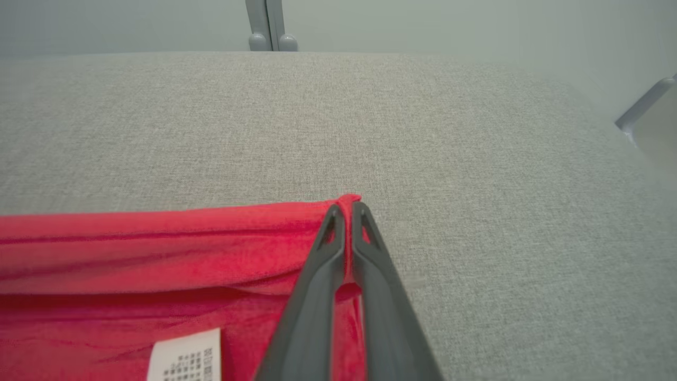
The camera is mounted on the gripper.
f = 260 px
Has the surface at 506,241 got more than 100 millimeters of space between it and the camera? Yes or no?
Yes
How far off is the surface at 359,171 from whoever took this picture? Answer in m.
I'd estimate 0.183 meters.
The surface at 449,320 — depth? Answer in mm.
The depth is 134 millimeters.
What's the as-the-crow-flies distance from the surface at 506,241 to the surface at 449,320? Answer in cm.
Just about 6.6 centimeters.
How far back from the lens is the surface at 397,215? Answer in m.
Estimated at 0.166 meters.
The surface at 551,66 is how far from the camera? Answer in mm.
It's roughly 601 millimeters from the lens.
